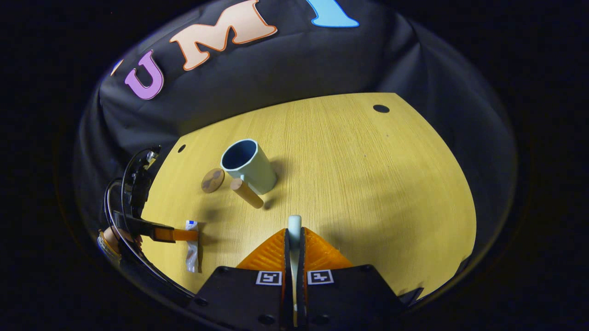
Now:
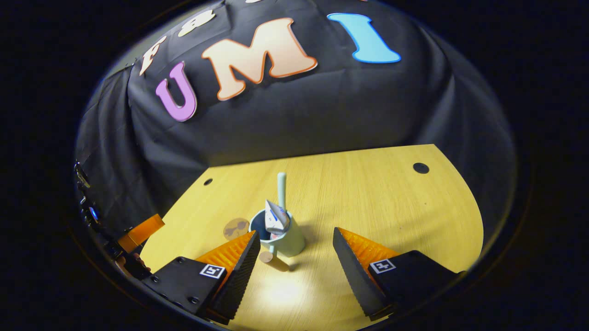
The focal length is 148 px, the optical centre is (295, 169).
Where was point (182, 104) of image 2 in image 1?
[149, 83]
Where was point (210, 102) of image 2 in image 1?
[176, 74]
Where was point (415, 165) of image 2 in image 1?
[375, 106]
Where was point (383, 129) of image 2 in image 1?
[343, 79]
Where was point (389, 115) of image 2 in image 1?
[349, 67]
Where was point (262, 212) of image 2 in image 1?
[229, 149]
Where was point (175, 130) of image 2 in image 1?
[144, 109]
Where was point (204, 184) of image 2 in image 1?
[178, 151]
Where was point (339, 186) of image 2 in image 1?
[302, 125]
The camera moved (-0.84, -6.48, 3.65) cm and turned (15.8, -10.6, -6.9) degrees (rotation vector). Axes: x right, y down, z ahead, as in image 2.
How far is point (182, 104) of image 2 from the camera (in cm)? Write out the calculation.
Match in image 1: (149, 83)
Lens distortion: too large to triangulate
Depth by eye ≈ 44.4 cm
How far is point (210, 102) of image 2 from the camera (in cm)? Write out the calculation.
Match in image 1: (176, 74)
Lens distortion: too large to triangulate
Depth by eye ≈ 46.3 cm
